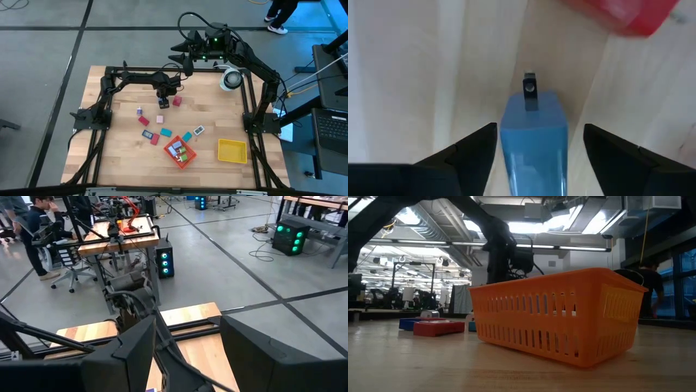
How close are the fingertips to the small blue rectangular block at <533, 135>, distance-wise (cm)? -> 3.8
